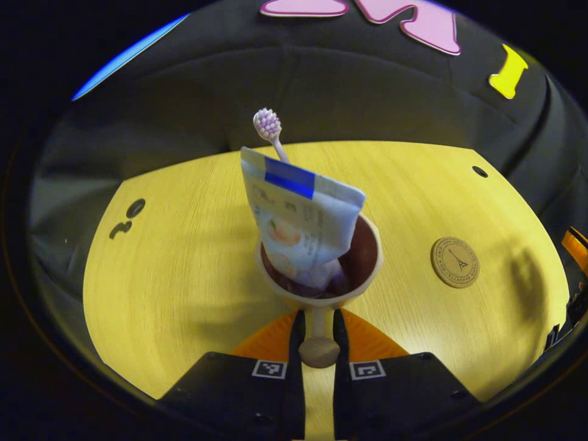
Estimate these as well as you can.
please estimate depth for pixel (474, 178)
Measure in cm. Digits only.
32.1
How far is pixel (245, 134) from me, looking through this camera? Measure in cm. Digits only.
34.1
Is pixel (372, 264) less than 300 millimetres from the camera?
yes
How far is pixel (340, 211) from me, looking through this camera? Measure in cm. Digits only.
6.2
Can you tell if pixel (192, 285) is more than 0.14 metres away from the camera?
yes
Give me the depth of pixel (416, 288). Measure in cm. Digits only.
19.2
